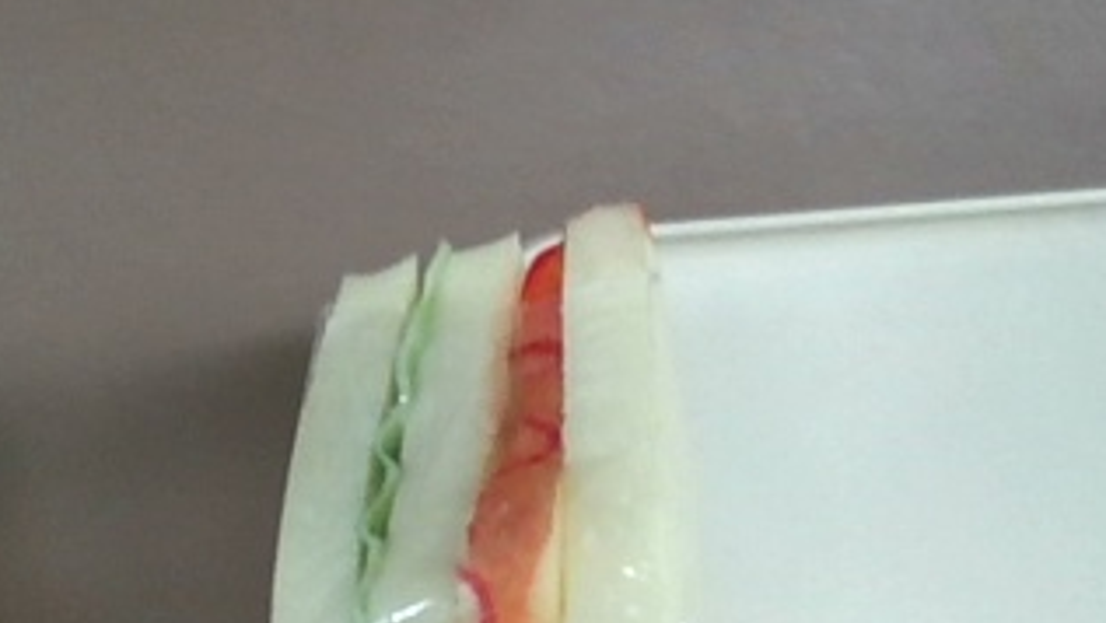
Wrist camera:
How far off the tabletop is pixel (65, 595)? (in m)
roughly 0.000 m
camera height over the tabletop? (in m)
roughly 0.347 m
